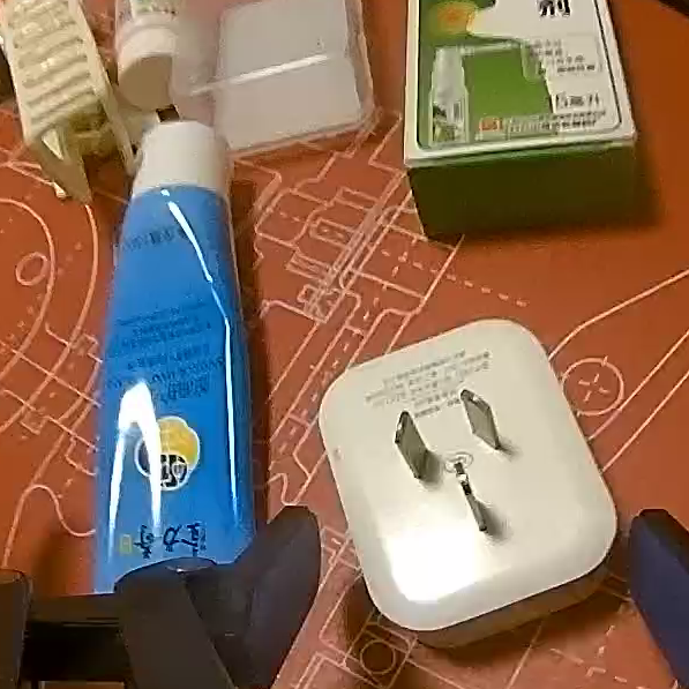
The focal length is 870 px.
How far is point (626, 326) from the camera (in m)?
0.206
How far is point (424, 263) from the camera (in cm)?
22.3
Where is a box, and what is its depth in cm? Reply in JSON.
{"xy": [516, 92], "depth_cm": 20.8}
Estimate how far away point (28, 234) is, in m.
0.249
